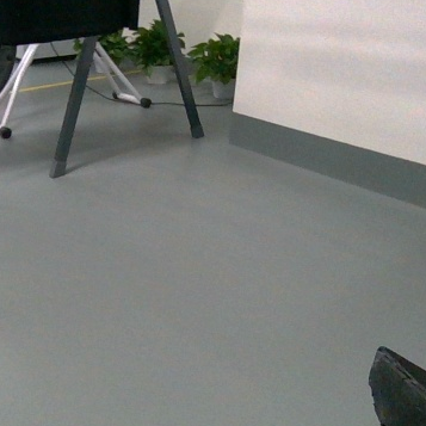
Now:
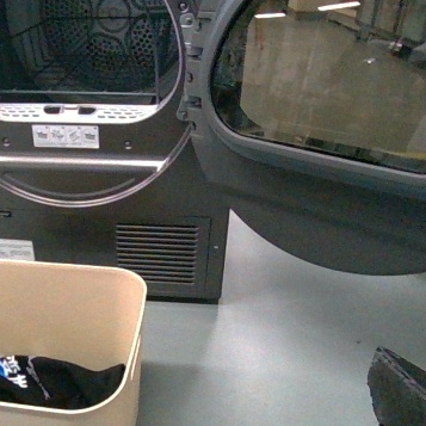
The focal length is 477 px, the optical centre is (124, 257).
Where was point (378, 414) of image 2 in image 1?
on the gripper
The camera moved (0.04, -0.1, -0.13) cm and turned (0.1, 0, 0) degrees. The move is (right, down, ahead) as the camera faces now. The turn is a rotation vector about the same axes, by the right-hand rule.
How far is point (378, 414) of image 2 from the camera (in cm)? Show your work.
In image 1: it moves with the camera, so can't triangulate
Depth by eye ~ 9.7 cm
